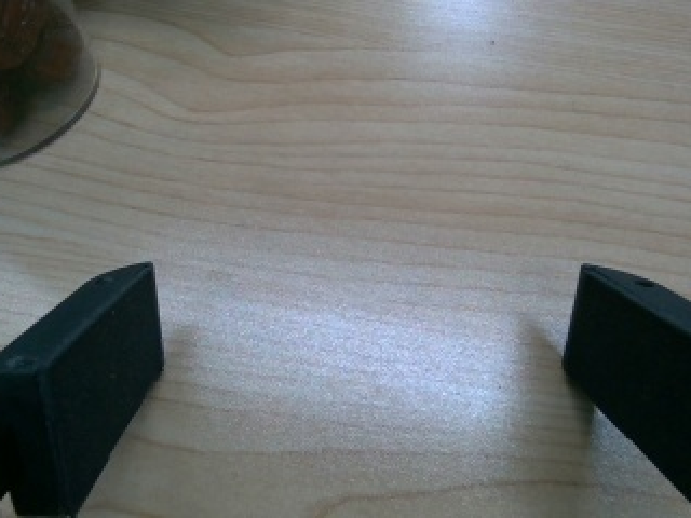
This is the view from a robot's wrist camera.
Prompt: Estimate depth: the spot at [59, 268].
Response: approximately 0.122 metres

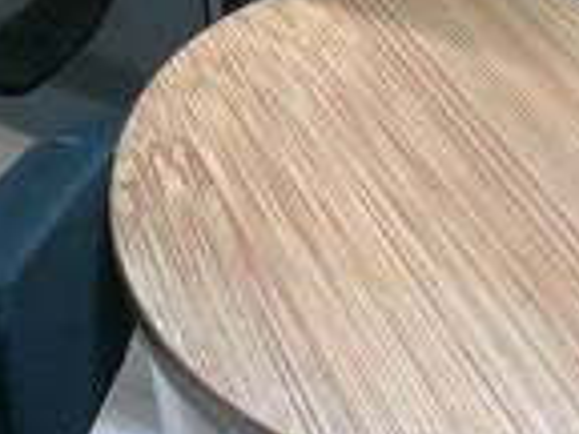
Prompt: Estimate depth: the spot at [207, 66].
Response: approximately 0.077 metres

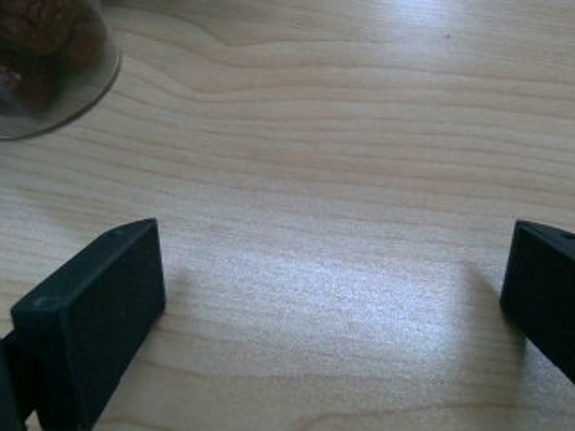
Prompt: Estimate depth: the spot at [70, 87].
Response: approximately 0.144 metres

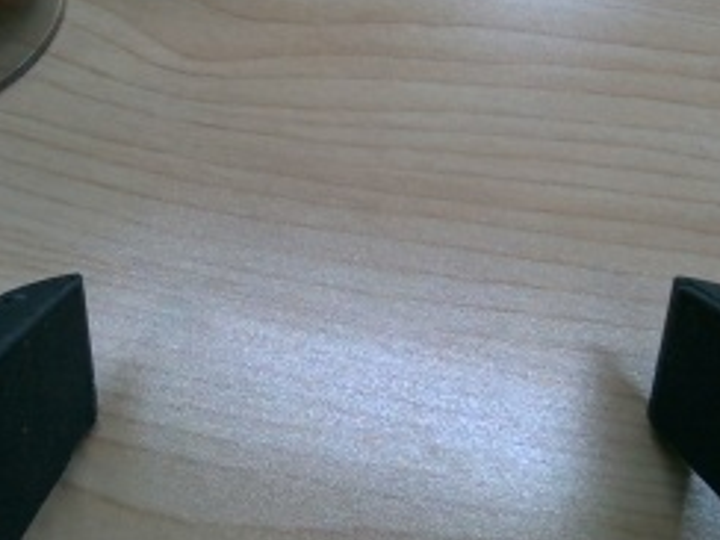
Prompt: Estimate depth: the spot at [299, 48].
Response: approximately 0.157 metres

